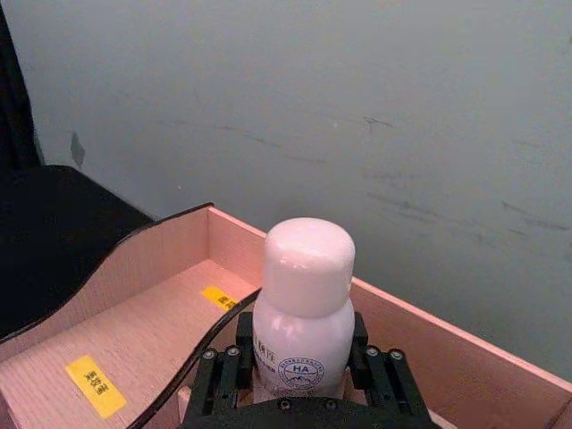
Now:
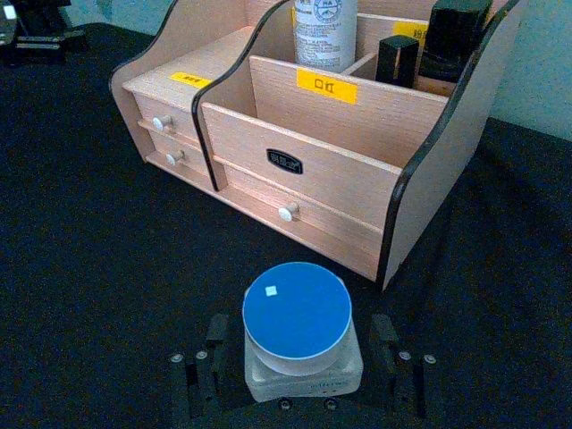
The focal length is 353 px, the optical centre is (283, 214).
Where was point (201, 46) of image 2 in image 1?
[138, 292]
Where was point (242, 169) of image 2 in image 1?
out of view
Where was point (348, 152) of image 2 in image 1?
out of view
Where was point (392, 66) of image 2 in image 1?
out of view
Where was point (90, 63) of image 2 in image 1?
[30, 226]
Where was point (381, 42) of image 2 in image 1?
out of view
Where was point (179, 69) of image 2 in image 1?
[88, 346]
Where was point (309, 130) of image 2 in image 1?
out of view
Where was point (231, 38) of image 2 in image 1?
[181, 283]
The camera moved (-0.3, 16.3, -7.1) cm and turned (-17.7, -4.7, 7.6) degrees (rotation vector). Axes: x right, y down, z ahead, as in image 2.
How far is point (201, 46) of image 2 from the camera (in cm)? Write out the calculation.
In image 1: (138, 292)
Lens distortion: small
Without the rotation = (138, 292) rotated by (17.7, 4.7, -7.6) degrees = (178, 197)
Parallax in y = 197 − 46 = 151 px
Pixels from centre = 197 − 214 = -17 px
Depth = (focal length × move down − pixels from centre × move ahead) ÷ parallax = (353 × 16.3 − (-17) × (-7.1)) ÷ 151 = (5753.9 − 120.7) ÷ 151 = 5633.2 ÷ 151 = 37.3 cm
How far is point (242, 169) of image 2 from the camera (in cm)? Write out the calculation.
In image 1: out of view, so can't triangulate
Estimated depth ≈ 27.7 cm
